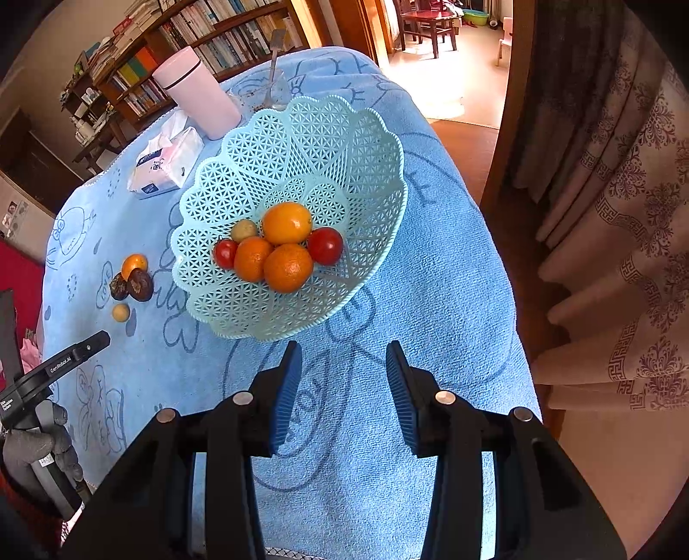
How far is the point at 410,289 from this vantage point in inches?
7.04

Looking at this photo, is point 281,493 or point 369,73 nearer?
point 281,493

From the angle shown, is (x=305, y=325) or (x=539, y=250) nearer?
(x=305, y=325)

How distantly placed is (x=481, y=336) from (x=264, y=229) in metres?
0.18

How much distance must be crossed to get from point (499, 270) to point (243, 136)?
0.26 metres

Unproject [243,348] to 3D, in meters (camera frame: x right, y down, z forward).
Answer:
(-0.085, 0.056, 0.212)

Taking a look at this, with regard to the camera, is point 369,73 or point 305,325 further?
point 369,73

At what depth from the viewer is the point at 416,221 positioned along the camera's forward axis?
0.18 meters

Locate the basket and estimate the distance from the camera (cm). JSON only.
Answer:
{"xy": [310, 142], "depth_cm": 22.8}

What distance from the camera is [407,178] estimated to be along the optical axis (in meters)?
0.20

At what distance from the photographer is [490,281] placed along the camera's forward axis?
15.5 cm

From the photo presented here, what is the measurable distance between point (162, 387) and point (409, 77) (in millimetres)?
2167

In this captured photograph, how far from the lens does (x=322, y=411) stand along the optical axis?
0.587 feet

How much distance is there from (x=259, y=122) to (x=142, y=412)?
0.35 metres

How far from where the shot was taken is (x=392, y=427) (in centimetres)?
15.7

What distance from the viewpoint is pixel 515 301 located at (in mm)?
743

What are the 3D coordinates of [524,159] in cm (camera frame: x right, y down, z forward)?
(67.8, -45.6, 73.2)

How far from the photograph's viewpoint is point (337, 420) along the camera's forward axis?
0.562ft
